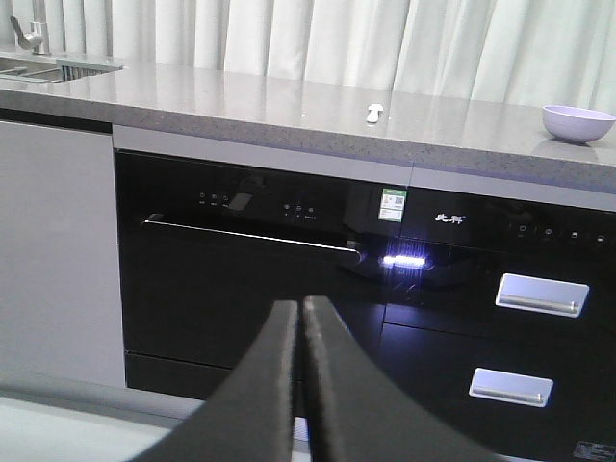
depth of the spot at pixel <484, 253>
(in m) 0.95
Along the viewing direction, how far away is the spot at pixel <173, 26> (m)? 1.52
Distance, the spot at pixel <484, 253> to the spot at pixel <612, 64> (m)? 0.84
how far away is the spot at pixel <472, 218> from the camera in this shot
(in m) 0.92
